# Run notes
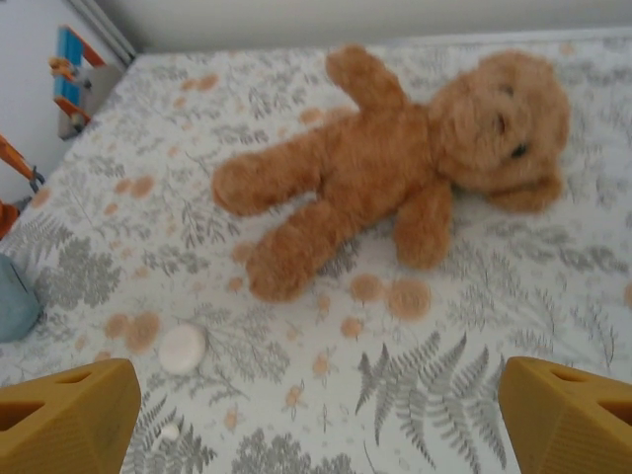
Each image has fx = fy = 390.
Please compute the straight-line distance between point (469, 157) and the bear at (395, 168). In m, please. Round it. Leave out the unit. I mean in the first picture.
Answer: 0.06
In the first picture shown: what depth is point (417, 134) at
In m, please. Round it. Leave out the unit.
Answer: 0.33
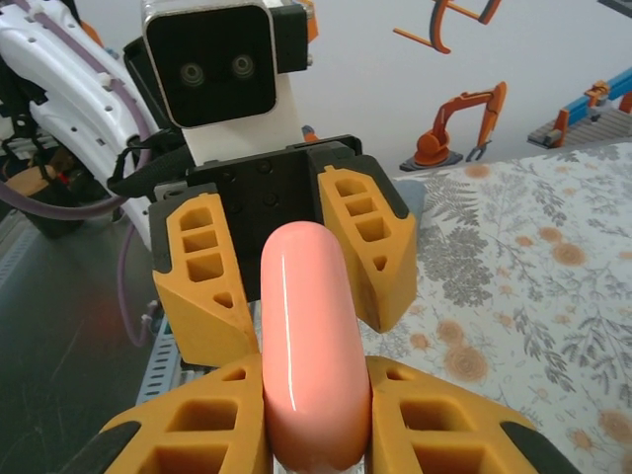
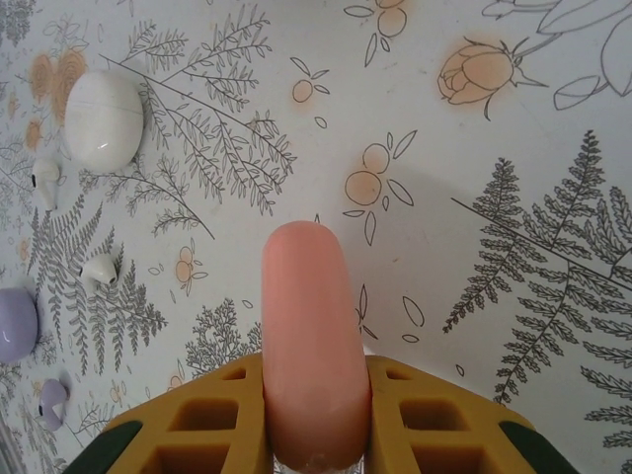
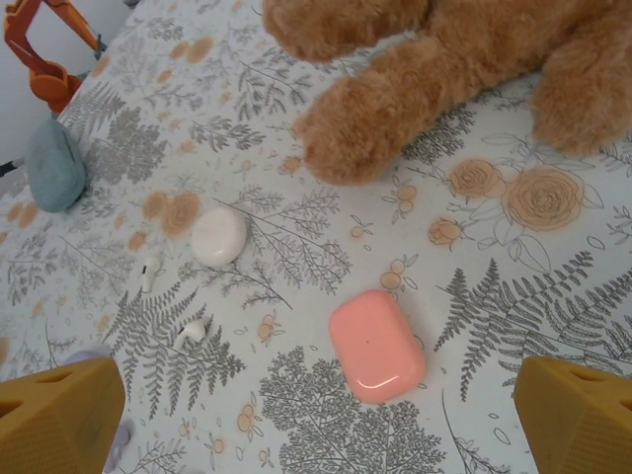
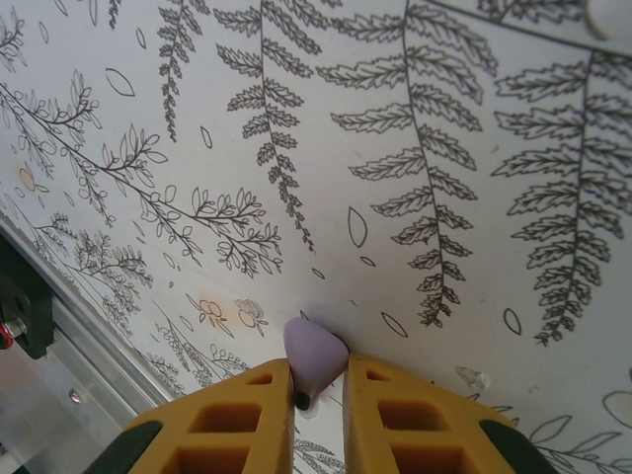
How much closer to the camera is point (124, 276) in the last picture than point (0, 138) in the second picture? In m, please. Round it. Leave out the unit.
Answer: 0.91
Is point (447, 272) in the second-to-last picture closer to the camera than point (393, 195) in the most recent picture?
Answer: no
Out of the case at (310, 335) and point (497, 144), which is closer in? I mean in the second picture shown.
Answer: case at (310, 335)
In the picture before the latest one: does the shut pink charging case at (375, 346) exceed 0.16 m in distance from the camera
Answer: yes
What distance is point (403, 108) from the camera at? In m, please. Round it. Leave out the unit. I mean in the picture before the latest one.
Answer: 0.23
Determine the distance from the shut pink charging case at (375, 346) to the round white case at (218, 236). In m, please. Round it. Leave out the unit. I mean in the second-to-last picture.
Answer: 0.15
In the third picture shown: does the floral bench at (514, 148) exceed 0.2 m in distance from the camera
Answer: no
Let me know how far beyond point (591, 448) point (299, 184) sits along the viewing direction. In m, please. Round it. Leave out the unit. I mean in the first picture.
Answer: 0.29
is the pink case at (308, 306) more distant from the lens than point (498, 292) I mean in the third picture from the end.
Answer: no
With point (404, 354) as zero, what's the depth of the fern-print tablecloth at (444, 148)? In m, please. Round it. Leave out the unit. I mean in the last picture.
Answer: -0.02
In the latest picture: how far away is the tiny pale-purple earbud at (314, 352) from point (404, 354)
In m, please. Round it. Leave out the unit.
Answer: 0.02
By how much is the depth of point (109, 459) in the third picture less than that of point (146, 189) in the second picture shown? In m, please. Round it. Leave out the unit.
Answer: 0.16
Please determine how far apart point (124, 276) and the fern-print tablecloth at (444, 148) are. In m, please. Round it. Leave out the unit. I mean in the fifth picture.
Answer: 0.12
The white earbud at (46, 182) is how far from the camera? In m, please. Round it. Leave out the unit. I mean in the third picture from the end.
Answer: 0.24
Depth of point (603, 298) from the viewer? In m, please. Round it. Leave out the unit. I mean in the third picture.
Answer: 0.09
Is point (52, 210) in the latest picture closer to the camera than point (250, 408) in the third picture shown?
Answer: no
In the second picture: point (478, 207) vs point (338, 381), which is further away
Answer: point (478, 207)
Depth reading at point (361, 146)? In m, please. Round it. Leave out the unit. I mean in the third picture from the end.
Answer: 0.12
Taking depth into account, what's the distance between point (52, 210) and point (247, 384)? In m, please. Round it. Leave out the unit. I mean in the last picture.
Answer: 0.12
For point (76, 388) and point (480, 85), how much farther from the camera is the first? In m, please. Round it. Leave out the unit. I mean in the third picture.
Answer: 0.13
